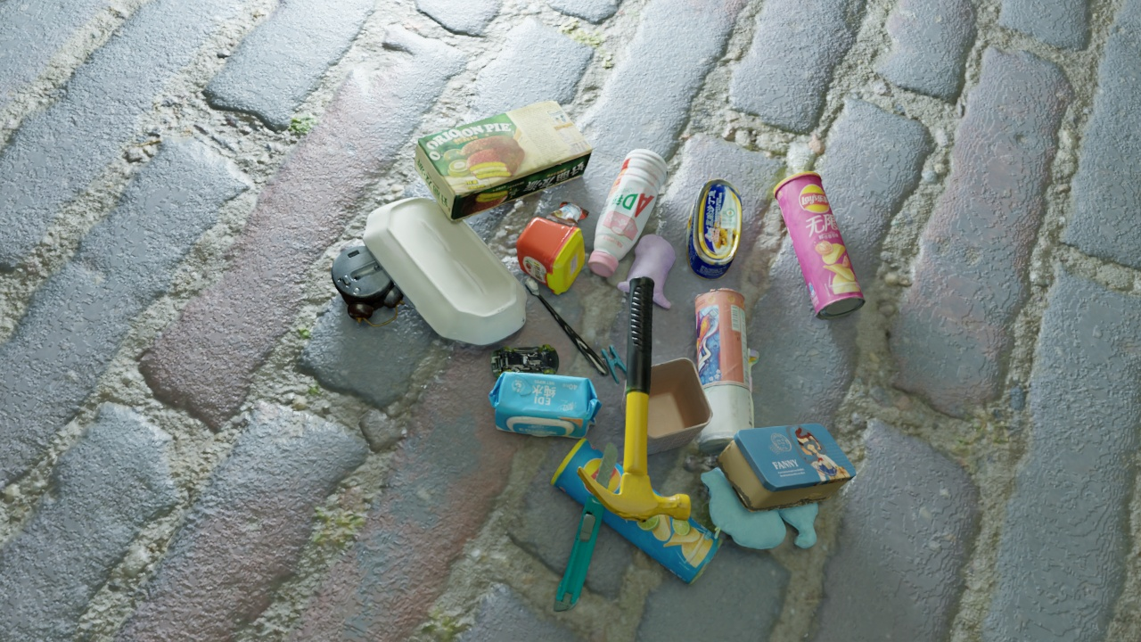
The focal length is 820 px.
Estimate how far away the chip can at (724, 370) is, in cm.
109.1
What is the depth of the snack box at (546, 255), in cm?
114.2
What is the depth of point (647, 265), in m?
1.149
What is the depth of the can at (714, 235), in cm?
119.6
